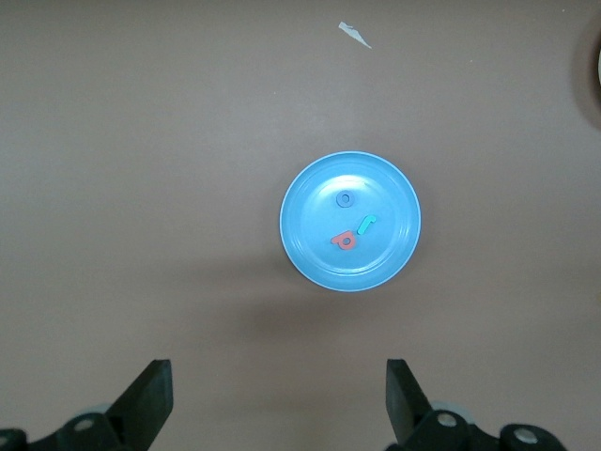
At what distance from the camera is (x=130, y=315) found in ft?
1.774

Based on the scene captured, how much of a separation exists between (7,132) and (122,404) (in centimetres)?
56.2

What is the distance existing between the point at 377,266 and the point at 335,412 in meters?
0.242

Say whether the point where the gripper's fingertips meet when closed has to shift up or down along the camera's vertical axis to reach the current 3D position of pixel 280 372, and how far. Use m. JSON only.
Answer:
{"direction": "down", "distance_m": 0.157}

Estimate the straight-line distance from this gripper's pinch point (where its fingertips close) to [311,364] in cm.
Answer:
41.9

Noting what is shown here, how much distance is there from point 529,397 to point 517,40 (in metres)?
0.540

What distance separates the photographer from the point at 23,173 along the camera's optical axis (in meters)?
0.512

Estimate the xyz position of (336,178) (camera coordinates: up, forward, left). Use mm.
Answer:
(73, 519, -47)

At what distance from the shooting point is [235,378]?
557mm

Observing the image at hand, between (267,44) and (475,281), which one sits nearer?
(267,44)

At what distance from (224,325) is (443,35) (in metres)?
0.522

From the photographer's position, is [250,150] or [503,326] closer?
[250,150]

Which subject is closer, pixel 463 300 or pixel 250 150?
pixel 250 150

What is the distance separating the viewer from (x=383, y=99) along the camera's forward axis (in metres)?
0.513

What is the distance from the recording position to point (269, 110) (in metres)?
0.510

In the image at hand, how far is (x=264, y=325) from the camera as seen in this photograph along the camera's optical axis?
548 millimetres

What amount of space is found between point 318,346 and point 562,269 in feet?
1.279

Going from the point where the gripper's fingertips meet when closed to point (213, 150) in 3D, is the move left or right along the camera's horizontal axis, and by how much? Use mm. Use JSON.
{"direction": "left", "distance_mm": 117}

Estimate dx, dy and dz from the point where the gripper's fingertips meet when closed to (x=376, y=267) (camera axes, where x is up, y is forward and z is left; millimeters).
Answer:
(8, 366, -116)

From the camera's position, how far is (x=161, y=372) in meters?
0.139

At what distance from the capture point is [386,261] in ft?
1.733

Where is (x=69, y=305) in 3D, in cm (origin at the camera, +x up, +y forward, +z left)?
(-11.3, 53.7, 34.9)

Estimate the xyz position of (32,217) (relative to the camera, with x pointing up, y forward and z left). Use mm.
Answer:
(18, 520, 391)

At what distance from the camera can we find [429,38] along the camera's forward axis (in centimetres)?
50.4

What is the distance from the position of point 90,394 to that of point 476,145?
690mm
